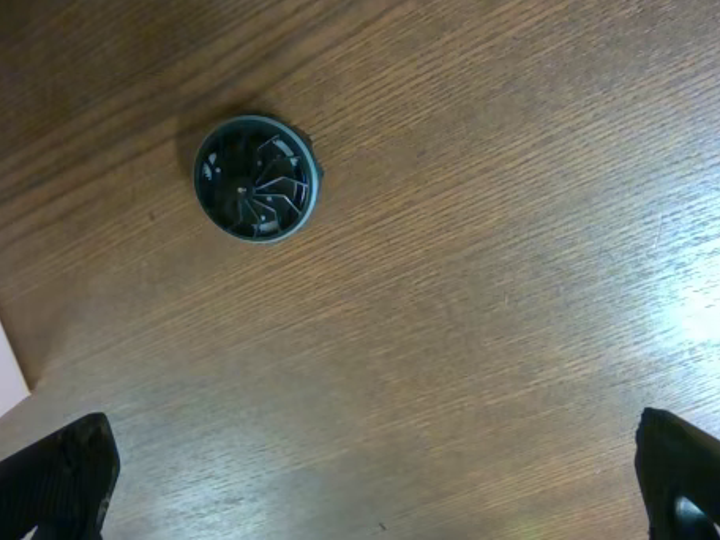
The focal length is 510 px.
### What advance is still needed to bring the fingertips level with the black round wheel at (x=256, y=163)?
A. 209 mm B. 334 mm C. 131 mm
C. 131 mm

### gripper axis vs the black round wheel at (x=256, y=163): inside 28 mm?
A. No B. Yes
A. No

